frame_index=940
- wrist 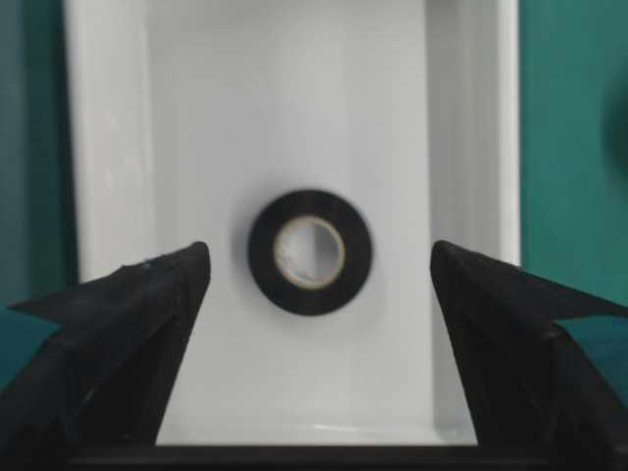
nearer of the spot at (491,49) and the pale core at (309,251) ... the spot at (491,49)
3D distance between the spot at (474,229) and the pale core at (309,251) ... 0.087 metres
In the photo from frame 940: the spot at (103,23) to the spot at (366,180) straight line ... 0.161 metres
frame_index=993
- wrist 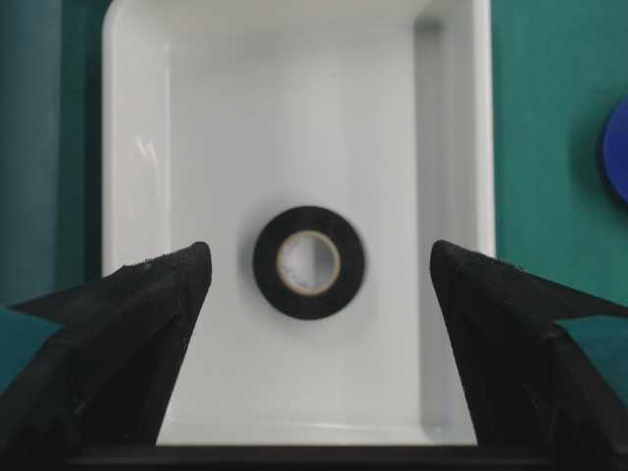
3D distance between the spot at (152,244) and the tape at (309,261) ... 0.098 metres
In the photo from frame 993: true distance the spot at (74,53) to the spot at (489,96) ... 0.261 metres
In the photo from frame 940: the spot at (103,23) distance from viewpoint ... 0.326 metres
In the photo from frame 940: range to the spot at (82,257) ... 0.321 metres
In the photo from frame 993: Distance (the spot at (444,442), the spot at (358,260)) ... 0.116 metres
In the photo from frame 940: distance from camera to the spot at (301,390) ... 0.345 metres
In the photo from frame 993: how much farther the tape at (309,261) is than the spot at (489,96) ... 0.049 metres
